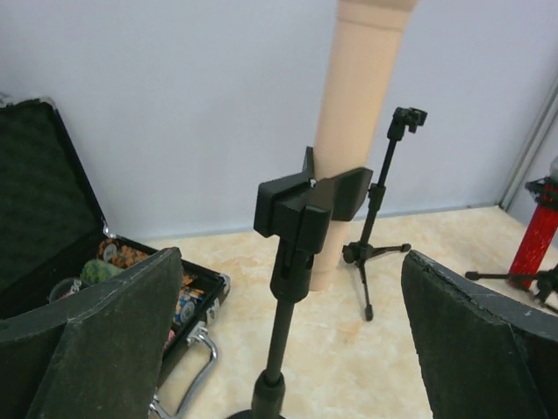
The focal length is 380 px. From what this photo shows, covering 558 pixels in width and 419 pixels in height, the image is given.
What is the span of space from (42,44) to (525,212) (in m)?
1.013

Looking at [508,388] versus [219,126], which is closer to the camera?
[508,388]

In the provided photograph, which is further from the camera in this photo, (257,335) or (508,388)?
(257,335)

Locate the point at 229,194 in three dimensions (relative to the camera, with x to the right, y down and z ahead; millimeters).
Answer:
(-88, -27, 682)

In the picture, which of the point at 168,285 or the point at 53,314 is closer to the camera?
the point at 53,314

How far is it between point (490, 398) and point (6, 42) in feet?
1.930

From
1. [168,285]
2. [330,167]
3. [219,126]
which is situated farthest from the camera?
[219,126]

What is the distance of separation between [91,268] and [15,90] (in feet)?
0.815

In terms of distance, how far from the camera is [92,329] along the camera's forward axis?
8.4 centimetres

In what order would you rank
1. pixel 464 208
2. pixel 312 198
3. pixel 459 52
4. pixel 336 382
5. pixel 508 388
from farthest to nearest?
pixel 464 208
pixel 459 52
pixel 336 382
pixel 312 198
pixel 508 388

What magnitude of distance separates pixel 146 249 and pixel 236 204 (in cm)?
19.5

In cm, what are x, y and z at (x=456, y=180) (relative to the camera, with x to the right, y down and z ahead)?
(40.9, -6.7, 86.1)

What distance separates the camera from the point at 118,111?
54.6 cm

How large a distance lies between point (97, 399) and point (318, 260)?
0.174 metres

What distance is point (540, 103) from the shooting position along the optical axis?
0.807 metres

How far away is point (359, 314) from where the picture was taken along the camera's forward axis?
1.810 feet

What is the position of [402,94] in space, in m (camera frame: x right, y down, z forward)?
(0.225, -0.210, 0.686)

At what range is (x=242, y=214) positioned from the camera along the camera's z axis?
0.716 meters

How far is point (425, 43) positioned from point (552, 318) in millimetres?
668

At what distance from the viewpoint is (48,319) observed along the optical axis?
0.080 meters

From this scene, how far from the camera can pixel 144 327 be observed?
0.371ft

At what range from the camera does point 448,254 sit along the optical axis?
27.76 inches

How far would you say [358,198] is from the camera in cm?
22.6
